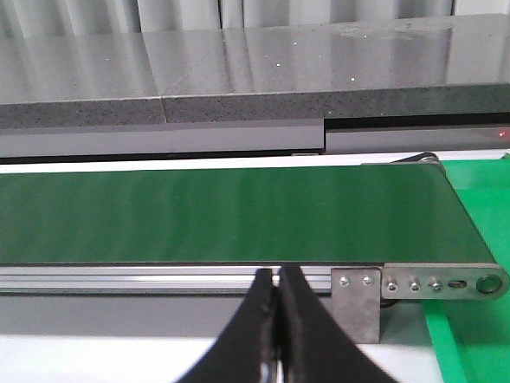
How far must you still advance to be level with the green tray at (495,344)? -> Approx. 5.8in.
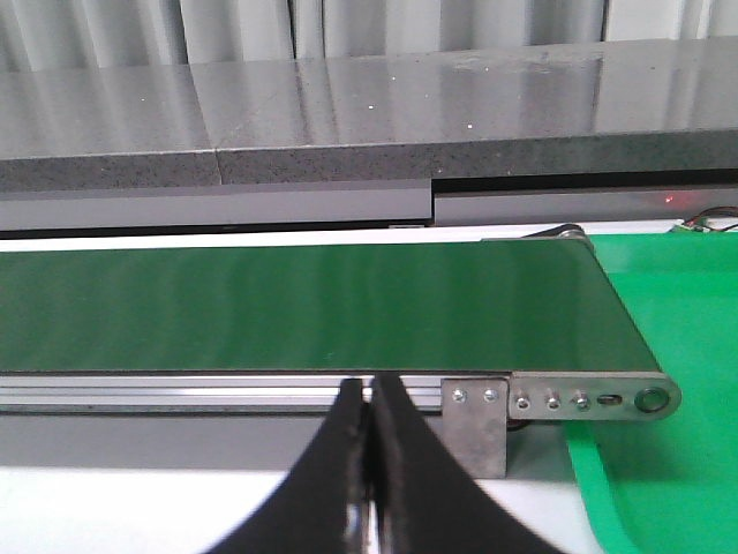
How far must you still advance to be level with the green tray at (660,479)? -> Approx. 5.8in.
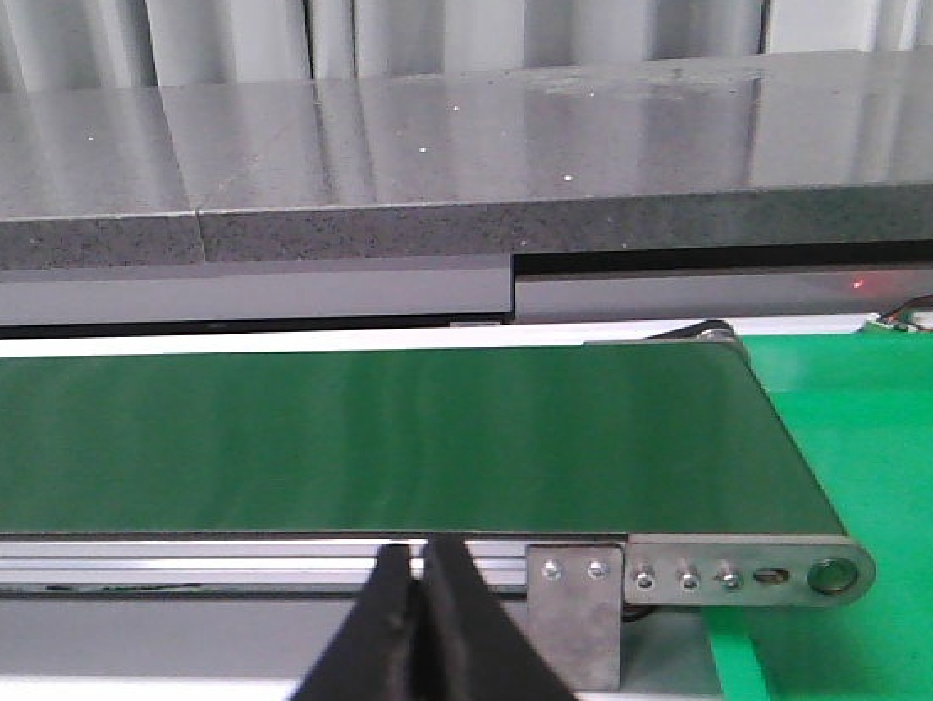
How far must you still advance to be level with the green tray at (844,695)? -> Approx. 5.9in.
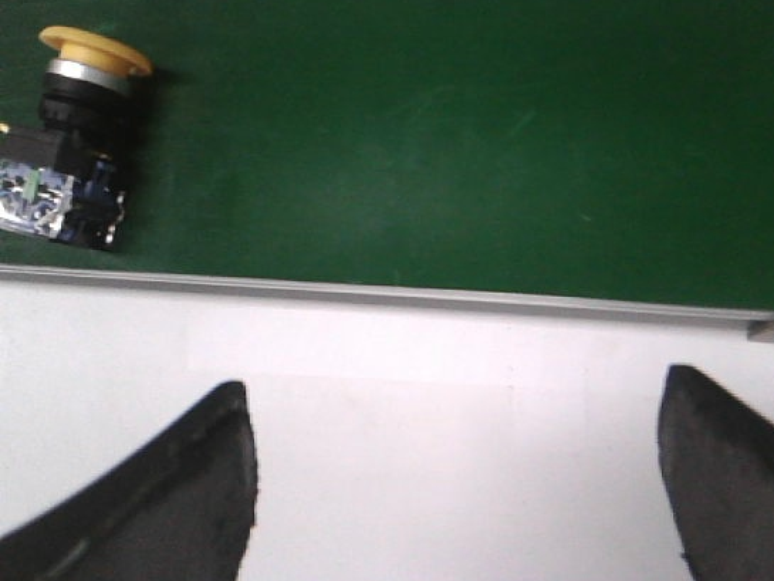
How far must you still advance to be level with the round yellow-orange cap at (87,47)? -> Approx. 6.7in.
